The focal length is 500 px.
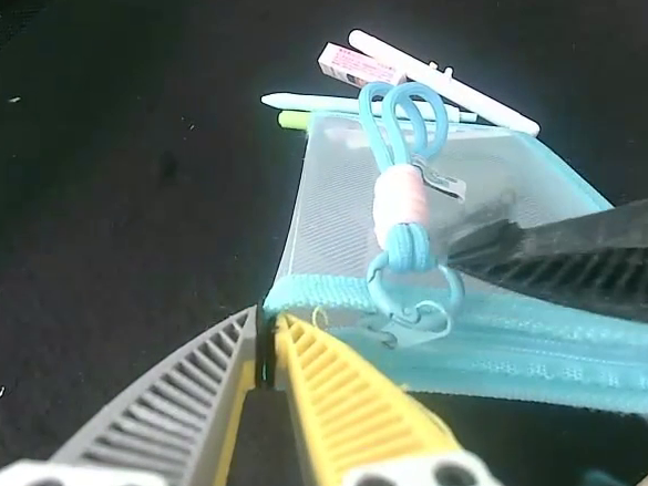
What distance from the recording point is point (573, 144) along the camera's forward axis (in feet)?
1.00

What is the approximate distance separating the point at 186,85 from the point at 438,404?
0.30 m

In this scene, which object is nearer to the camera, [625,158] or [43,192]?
[625,158]

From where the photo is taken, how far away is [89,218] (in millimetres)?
388

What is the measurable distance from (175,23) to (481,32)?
0.802 ft

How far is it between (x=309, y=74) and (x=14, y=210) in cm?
26.6

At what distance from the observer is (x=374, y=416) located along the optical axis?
91mm

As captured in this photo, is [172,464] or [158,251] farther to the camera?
[158,251]

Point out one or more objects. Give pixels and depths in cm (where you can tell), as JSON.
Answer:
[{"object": "pens", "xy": [445, 82], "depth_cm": 32.4}, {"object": "pouch", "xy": [340, 220]}]

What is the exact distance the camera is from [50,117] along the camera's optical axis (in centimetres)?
42.6

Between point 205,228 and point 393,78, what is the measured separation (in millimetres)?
167

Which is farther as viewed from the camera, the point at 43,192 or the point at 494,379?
the point at 43,192

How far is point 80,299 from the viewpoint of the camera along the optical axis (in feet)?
1.22

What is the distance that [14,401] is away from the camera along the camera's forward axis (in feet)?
1.19

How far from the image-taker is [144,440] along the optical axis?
0.08 metres

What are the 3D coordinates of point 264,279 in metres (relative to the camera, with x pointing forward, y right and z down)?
(0.335, -0.040, 0.024)

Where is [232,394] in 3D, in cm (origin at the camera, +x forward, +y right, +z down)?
(10.5, -1.9, 3.1)

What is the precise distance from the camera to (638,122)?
29.9 cm
